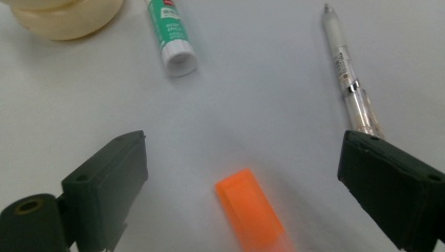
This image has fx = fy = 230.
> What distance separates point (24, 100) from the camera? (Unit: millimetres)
About 190 mm.
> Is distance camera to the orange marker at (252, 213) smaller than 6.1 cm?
Nope
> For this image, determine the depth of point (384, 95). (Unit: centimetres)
I'd estimate 16.0 cm.
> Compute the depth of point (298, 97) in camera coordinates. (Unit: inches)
Its depth is about 6.5 in.
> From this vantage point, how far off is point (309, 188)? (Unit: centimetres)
Roughly 13.8 cm.
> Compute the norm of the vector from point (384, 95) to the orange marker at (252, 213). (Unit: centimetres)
I get 12.6 cm.
